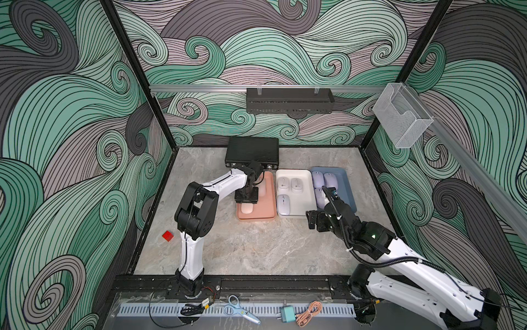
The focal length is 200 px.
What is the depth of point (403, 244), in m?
0.489
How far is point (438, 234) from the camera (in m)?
0.764
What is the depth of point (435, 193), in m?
0.776
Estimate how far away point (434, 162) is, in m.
0.781
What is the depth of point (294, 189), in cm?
100.5
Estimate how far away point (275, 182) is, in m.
1.011
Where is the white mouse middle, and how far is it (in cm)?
(283, 182), 103.7 cm
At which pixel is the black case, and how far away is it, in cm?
(268, 149), 113.0 cm
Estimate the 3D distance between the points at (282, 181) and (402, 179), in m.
0.572
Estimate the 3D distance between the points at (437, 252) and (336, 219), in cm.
56.6
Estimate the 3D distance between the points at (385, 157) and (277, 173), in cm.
58.8
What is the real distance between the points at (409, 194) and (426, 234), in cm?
17.7
